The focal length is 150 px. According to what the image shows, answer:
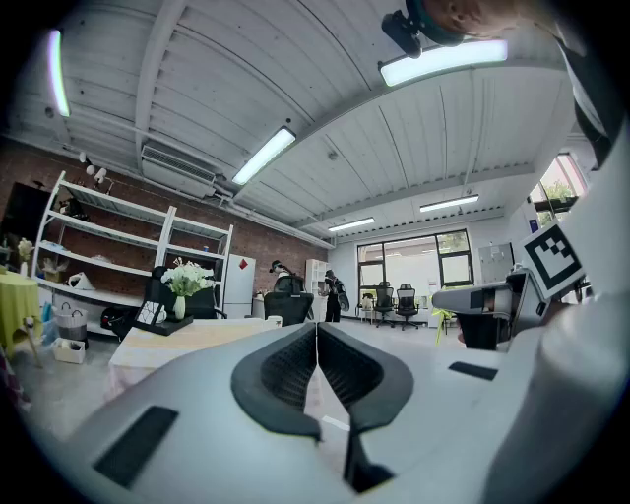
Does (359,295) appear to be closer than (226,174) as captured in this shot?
No

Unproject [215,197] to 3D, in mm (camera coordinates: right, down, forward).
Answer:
(-1947, -1060, 2503)

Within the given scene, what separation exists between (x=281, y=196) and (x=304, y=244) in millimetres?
1971

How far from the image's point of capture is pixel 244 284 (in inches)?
94.16

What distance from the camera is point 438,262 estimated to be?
3.45 m

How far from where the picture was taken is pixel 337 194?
285.4 centimetres

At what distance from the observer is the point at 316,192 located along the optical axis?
2.82 m

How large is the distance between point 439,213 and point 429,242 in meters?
0.95

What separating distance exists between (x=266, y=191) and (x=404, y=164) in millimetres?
2525

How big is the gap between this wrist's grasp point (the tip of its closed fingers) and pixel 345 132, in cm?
212.2

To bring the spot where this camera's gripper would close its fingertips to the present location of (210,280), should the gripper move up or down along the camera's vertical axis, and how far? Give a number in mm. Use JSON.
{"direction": "down", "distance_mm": 379}

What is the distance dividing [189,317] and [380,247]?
5037mm

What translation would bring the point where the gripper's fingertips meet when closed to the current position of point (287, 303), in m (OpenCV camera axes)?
(-0.250, 0.425, 1.191)

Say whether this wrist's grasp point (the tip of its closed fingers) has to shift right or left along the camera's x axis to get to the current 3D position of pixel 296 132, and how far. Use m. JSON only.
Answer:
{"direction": "left", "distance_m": 0.229}

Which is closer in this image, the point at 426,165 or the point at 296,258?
the point at 426,165

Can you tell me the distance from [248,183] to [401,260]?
4.46m

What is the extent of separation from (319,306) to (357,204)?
2.84 meters

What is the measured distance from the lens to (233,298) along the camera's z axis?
2212 millimetres

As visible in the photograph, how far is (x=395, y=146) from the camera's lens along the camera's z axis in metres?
1.62

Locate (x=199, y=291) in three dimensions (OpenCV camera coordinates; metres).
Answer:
(-1.524, 0.538, 1.644)

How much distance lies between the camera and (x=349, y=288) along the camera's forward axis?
4.87 metres

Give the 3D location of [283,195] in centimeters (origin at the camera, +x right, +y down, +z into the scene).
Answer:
(-65.1, -115.9, 292.7)

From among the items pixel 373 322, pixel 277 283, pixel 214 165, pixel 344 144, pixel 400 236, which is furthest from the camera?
pixel 400 236

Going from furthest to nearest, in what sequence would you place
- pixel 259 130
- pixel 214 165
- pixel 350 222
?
pixel 350 222
pixel 214 165
pixel 259 130

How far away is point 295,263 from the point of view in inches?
166.89

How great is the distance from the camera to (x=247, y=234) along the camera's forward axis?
125.55 inches

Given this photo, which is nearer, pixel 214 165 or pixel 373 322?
pixel 214 165
